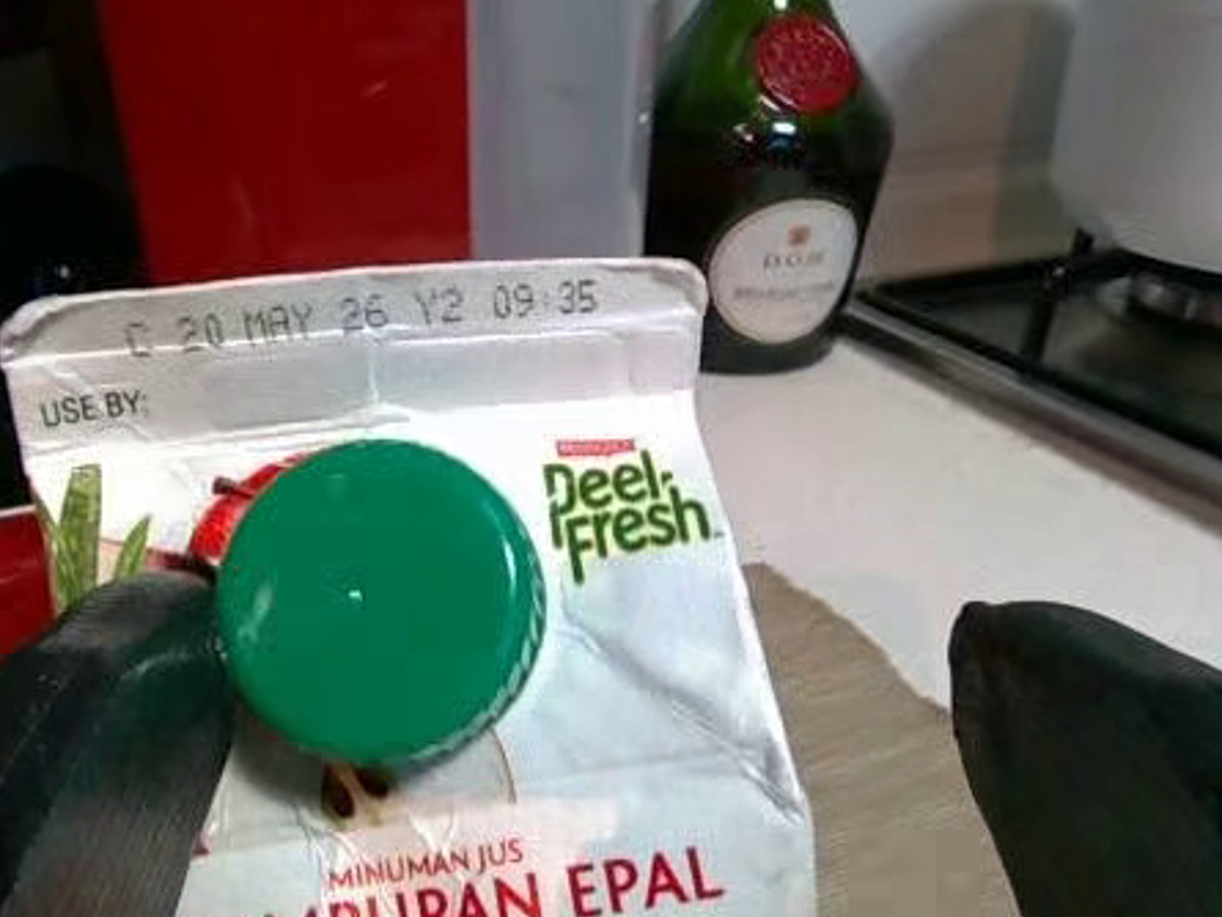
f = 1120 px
the green cap, width
Options: 6.4 cm | 2.6 cm | 4.1 cm
2.6 cm

How far away from the viewer does the dark green bottle sit?
Options: 38.4 cm | 23.6 cm | 14.5 cm
38.4 cm

